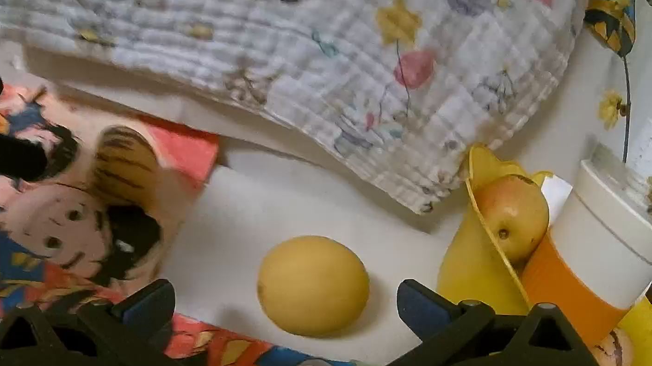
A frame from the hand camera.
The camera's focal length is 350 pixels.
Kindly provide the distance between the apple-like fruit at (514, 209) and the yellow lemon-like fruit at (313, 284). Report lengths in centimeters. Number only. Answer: 12.9
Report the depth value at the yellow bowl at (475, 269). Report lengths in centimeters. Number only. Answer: 16.1
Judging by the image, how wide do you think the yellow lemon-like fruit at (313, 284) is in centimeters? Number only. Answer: 5.8
